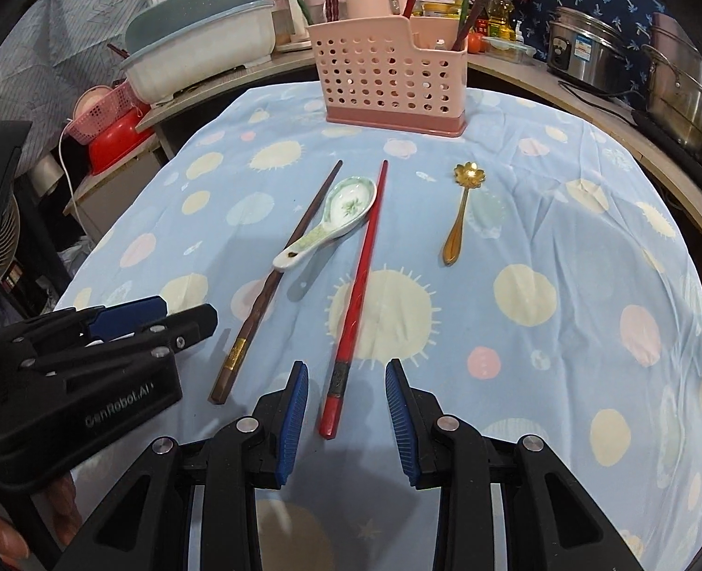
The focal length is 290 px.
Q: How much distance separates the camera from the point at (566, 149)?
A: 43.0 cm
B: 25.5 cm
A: B
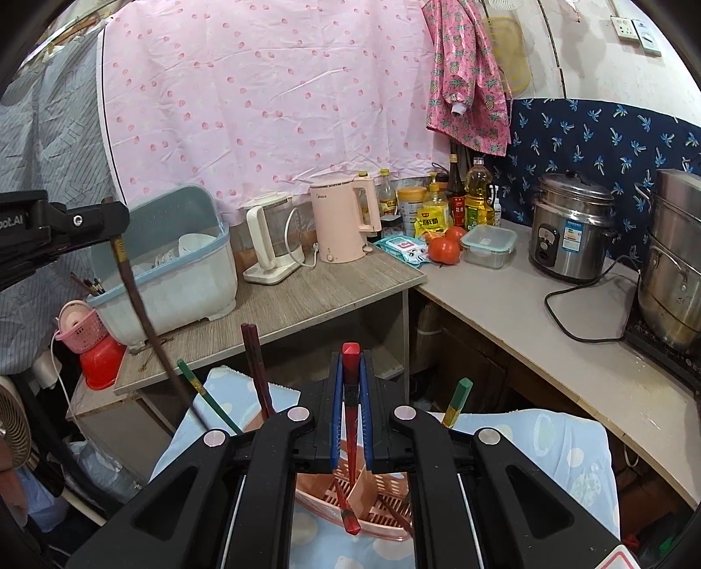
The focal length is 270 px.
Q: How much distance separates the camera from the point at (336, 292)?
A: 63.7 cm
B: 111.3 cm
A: A
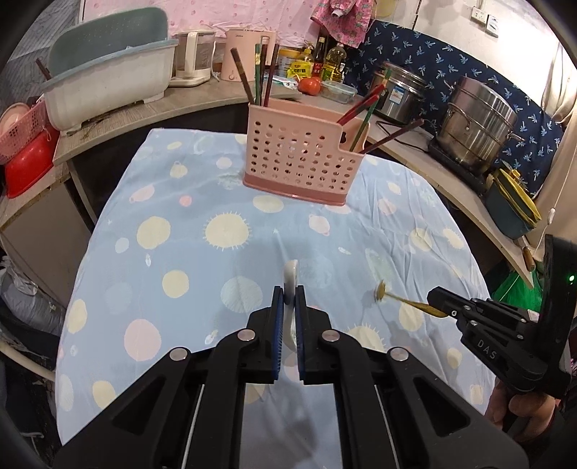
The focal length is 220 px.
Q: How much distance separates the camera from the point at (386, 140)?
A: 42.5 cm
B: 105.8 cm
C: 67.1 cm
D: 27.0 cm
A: D
